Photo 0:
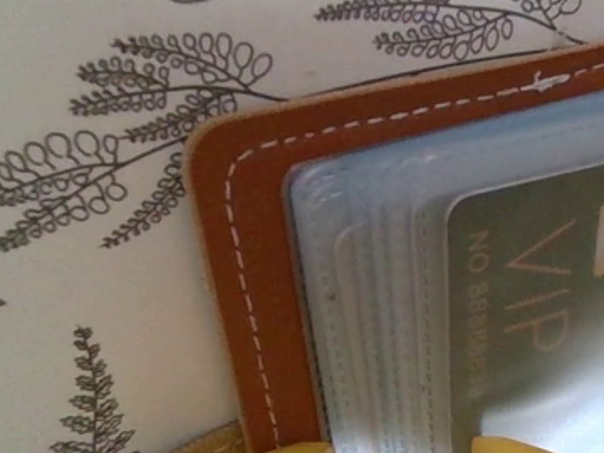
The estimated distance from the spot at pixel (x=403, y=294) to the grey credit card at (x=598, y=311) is 31mm.
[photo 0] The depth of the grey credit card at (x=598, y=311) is 89mm.
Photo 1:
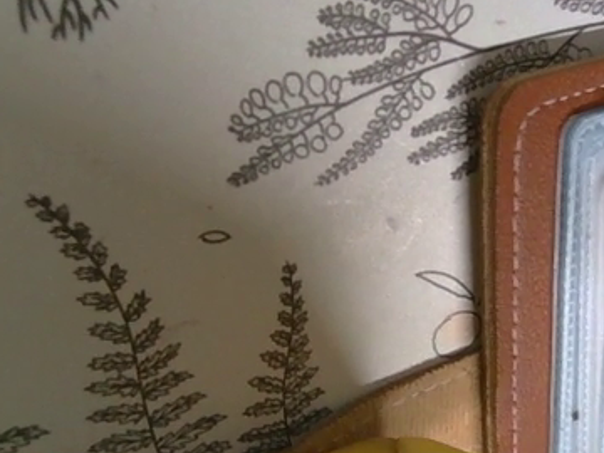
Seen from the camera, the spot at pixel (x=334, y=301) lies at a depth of 84mm.
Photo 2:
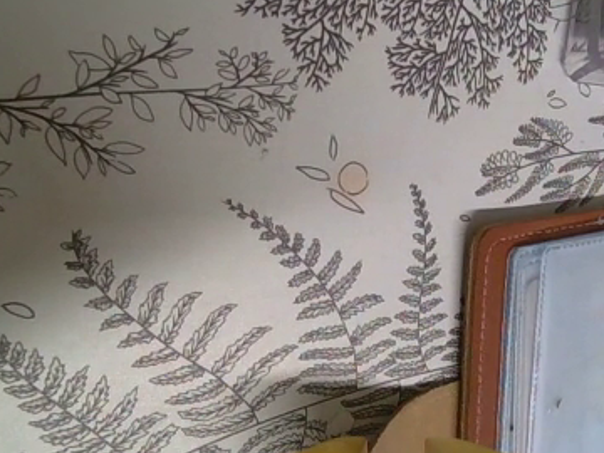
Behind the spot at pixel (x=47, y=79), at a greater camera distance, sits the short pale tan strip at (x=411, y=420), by 46mm.
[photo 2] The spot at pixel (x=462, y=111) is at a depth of 149mm.
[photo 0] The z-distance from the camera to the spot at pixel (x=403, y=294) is 80mm.
